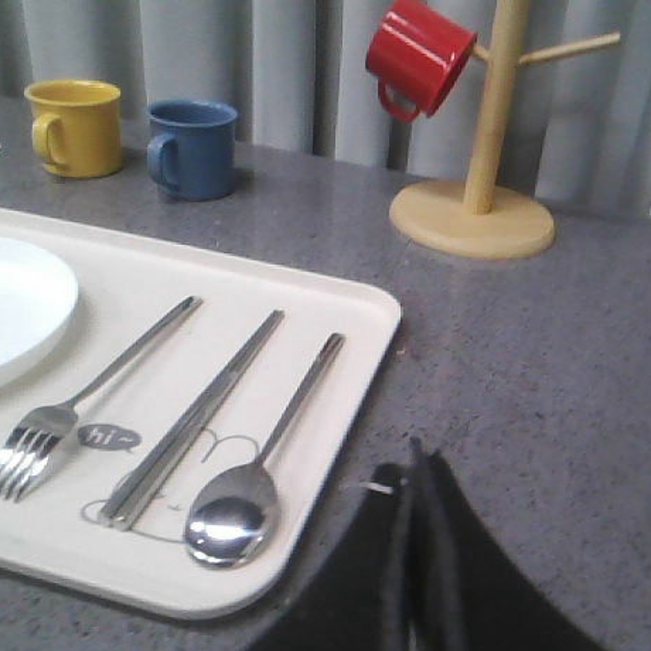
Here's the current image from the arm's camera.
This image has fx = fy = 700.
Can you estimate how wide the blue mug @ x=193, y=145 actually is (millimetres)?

70 mm

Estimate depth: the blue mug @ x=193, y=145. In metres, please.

0.576 m

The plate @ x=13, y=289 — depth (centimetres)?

44.3 cm

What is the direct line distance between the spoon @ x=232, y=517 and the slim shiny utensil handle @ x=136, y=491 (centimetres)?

4.7 cm

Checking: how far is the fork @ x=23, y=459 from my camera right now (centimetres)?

31.8 cm

